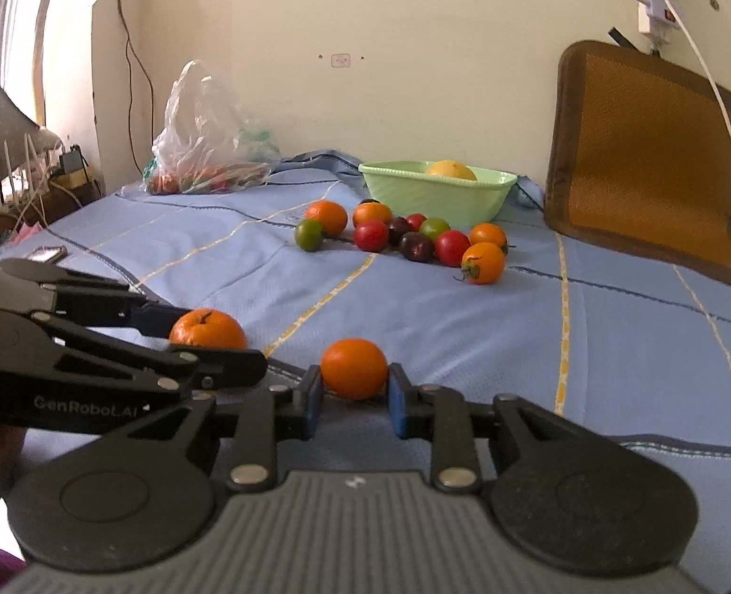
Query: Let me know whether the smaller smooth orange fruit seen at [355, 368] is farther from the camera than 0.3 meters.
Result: nope
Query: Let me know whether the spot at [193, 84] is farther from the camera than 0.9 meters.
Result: nope
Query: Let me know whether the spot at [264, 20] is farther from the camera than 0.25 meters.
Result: yep
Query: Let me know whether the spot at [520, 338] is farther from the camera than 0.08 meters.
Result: yep
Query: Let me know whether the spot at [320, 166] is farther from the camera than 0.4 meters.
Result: yep
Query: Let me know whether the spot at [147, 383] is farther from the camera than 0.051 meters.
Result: yep
